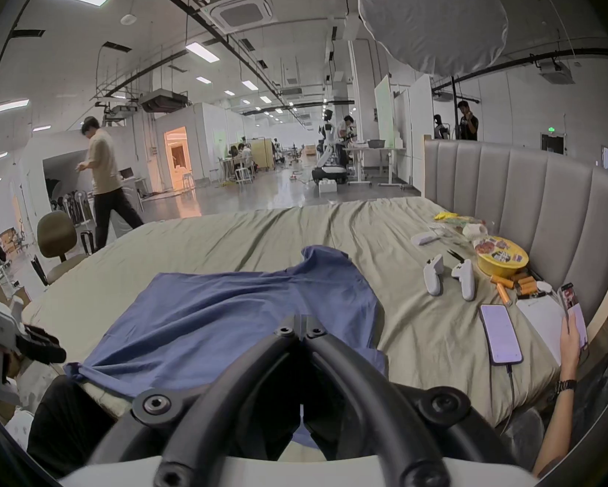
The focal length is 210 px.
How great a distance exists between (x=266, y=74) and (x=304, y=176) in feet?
16.062

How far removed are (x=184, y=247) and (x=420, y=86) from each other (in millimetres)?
3296

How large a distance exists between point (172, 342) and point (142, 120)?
845.2cm

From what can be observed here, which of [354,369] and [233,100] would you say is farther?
[233,100]

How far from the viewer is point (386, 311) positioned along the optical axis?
41.7cm

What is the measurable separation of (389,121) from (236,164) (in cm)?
465.0

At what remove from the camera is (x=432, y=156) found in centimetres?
92.4

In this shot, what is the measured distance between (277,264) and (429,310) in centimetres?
43.6

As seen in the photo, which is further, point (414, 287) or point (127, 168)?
point (127, 168)

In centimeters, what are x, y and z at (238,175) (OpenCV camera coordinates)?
(-195.5, -199.2, 577.5)

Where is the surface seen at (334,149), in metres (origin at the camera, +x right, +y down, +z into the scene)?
(0.628, -1.890, 3.948)

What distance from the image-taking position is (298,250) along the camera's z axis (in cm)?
70.3

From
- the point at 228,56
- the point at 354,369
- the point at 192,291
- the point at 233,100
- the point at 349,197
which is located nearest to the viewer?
the point at 354,369

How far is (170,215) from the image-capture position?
366.0 centimetres

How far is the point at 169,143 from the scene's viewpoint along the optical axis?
6.098 metres

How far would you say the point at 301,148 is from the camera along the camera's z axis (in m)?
6.868

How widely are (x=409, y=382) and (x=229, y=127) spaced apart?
8389 mm

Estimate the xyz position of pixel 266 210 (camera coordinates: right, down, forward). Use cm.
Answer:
(-21.0, -18.5, 116.1)

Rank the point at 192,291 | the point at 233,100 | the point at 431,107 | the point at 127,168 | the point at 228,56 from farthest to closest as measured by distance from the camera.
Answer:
the point at 233,100, the point at 127,168, the point at 228,56, the point at 431,107, the point at 192,291

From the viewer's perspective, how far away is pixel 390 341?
34.7 centimetres

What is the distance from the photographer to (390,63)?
442.4 cm

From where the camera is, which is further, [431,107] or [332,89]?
[332,89]

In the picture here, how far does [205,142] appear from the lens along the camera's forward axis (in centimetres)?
610.8
